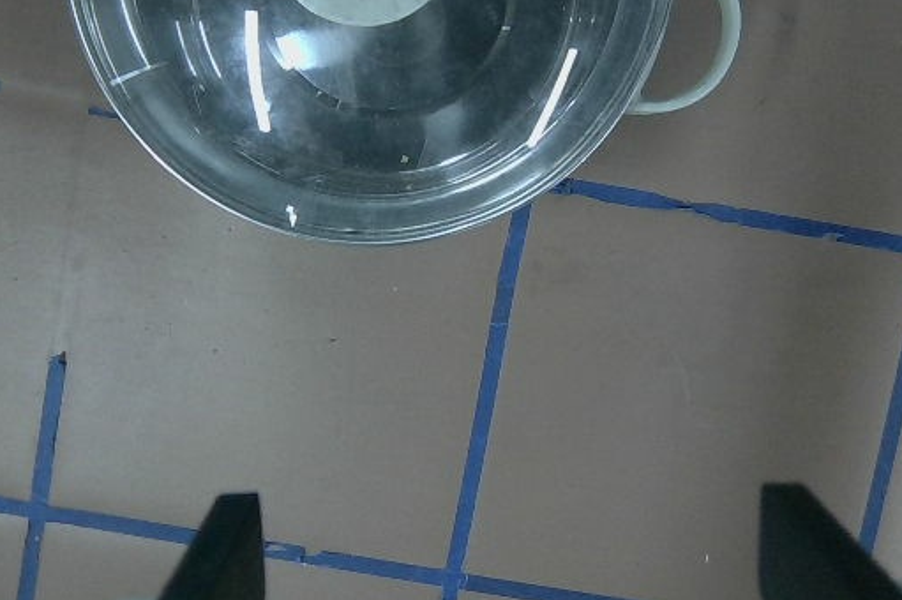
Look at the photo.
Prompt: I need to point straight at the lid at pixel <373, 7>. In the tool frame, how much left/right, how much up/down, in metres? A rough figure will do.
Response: 0.04 m to the left; 0.11 m up.

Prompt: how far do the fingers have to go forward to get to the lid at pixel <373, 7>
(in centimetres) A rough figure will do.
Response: 14 cm.

